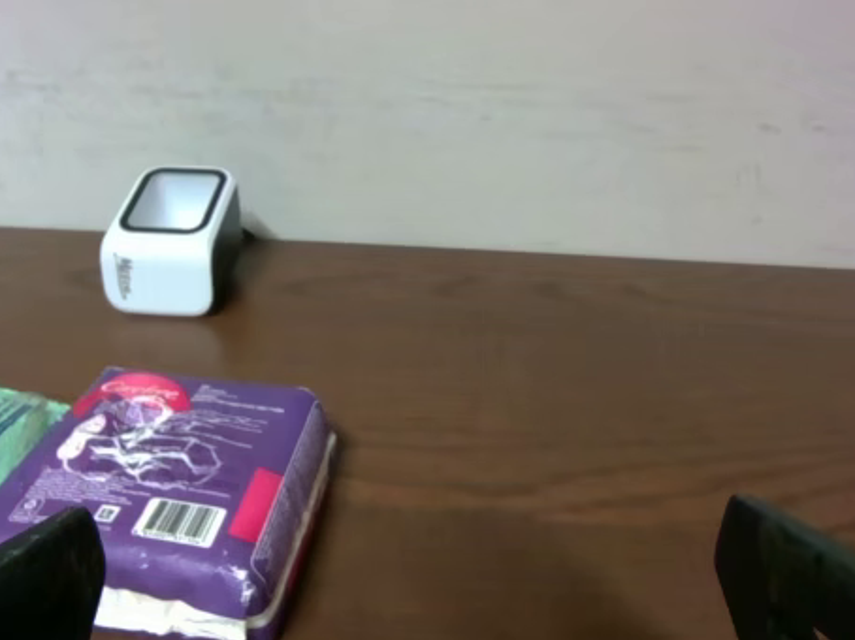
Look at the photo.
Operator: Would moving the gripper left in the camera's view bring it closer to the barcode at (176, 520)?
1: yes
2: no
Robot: 1: yes
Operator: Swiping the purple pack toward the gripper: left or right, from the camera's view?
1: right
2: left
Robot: 1: right
